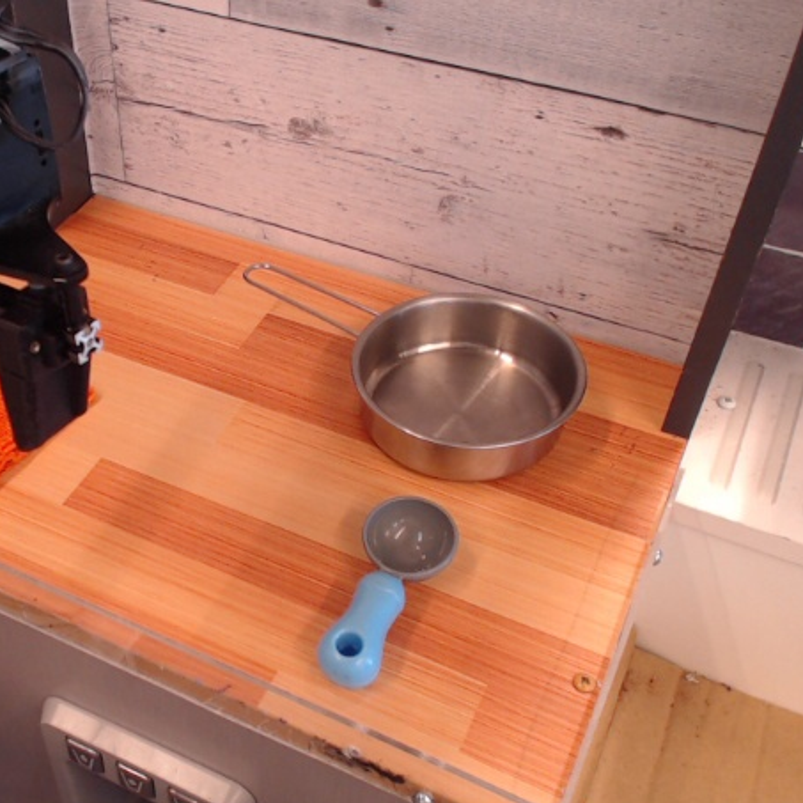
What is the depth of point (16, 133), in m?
0.305
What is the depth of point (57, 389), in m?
0.329
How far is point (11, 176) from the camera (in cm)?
30.8
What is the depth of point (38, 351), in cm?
30.3
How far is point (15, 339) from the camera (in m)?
0.298
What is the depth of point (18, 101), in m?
0.301
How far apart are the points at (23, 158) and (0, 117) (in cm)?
1.5
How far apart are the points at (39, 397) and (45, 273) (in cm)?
4.1
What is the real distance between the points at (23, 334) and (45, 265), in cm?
2.0
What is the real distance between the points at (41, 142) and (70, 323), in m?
0.057
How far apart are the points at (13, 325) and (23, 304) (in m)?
0.008
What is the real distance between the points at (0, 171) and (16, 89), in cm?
2.3
